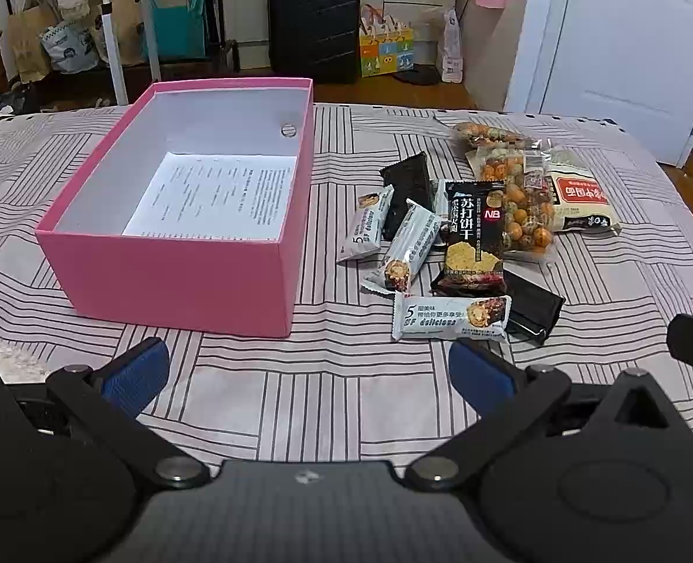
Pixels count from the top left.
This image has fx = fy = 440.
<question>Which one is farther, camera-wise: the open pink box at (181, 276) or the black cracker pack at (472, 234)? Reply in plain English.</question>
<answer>Of the open pink box at (181, 276) and the black cracker pack at (472, 234), the more remote from the camera is the black cracker pack.</answer>
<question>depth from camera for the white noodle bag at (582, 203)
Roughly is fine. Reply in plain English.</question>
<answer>The scene depth at the white noodle bag at (582, 203) is 451 mm.</answer>
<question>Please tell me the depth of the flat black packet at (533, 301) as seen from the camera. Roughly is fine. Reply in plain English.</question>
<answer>The photo places the flat black packet at (533, 301) at a depth of 356 mm.</answer>
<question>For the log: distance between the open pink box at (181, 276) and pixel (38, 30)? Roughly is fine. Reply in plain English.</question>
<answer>The open pink box at (181, 276) and pixel (38, 30) are 1742 mm apart.</answer>
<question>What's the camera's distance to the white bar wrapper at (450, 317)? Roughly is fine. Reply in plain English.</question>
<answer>The distance from the camera to the white bar wrapper at (450, 317) is 340 mm.</answer>
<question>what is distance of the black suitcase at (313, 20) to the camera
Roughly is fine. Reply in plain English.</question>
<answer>Measured from the camera, the black suitcase at (313, 20) is 1456 mm away.</answer>
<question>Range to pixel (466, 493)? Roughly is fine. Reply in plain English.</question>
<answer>Pixel (466, 493) lies at roughly 61 mm from the camera.</answer>
